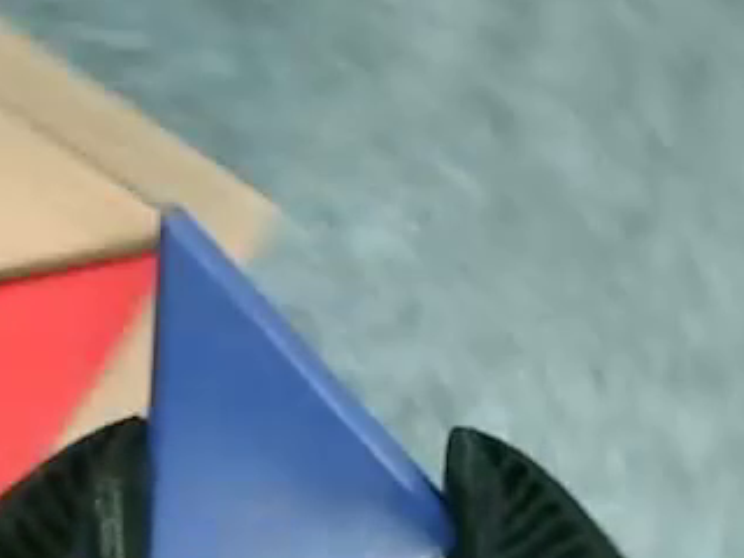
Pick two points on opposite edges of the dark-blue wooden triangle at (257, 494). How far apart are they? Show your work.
Actual size ≈ 3.3 cm
Endpoints: (149, 489), (441, 505)
Size in the image = √((441 − 149)² + (505 − 489)²) = 292 px
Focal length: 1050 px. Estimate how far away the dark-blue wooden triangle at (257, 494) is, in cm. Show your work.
Depth = focal length × actual size / size in the image = 1050 × 3.3 / 292 = 11.9 cm
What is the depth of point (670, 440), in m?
0.187
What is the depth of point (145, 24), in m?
0.167
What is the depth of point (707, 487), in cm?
18.9
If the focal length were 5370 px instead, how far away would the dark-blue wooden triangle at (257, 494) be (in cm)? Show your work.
Depth = focal length × actual size / size in the image = 5370 × 3.3 / 292 = 60.7 cm
